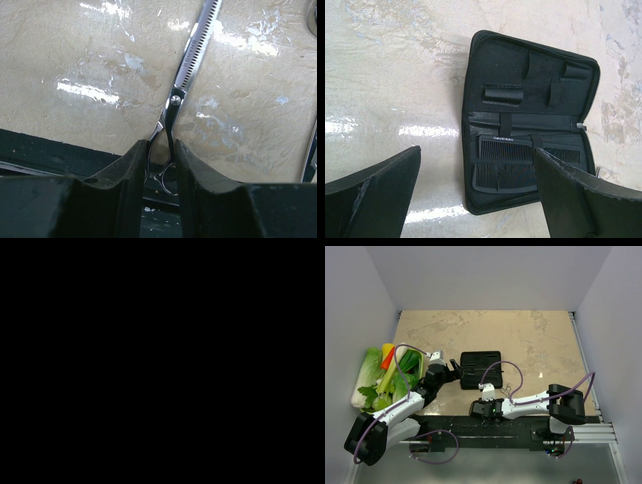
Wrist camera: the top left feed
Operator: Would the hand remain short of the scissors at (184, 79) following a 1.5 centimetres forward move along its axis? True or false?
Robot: true
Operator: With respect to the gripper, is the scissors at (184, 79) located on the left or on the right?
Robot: right
